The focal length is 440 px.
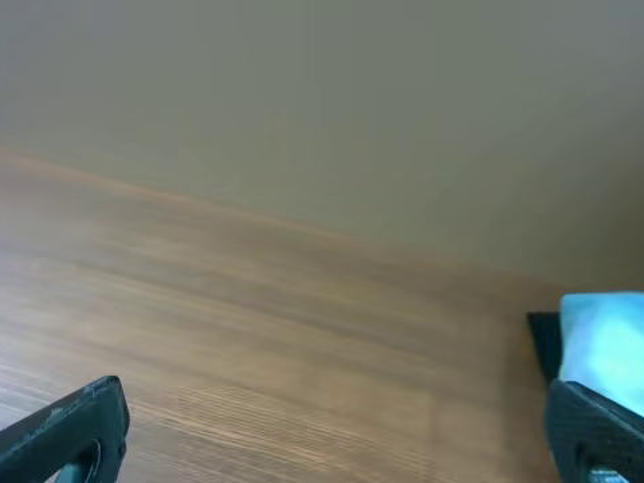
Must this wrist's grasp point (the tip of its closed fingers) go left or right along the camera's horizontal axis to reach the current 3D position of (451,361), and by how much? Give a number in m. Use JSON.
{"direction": "right", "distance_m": 0.120}

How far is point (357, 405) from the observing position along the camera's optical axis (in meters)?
0.346

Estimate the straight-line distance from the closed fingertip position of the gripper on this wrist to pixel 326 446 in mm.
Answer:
240

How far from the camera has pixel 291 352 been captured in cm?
39.2

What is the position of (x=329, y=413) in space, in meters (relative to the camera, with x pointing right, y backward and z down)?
(0.006, -0.335, 0.133)

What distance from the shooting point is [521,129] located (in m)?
0.528

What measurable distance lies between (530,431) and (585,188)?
0.342 metres

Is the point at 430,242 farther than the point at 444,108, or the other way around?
the point at 430,242

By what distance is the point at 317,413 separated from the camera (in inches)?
13.11

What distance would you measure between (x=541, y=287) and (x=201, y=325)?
0.453 m

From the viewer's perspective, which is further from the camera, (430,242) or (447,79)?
(430,242)

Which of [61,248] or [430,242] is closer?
[61,248]

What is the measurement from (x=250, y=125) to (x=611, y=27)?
1.464ft

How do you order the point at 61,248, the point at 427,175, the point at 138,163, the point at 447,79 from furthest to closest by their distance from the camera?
the point at 138,163
the point at 427,175
the point at 447,79
the point at 61,248

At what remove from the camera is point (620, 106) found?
1.618 feet

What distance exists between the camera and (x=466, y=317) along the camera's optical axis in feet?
1.606

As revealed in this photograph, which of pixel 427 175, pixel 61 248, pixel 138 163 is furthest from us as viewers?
pixel 138 163

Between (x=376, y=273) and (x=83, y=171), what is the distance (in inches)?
18.67

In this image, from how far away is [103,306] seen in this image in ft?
1.335

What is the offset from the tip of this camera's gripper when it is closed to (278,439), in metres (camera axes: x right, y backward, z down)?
(-0.035, -0.212, 0.104)

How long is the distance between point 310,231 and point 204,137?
19.8 cm

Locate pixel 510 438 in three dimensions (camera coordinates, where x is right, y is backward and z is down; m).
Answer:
(0.152, -0.340, 0.158)

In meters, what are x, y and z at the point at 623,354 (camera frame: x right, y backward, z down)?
(0.238, -0.328, 0.089)

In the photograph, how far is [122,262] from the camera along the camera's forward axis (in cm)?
47.7

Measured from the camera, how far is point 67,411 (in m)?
0.077

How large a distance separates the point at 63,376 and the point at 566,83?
0.582 m

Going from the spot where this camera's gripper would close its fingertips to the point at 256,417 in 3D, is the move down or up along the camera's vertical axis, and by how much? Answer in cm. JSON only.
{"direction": "down", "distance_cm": 9.4}
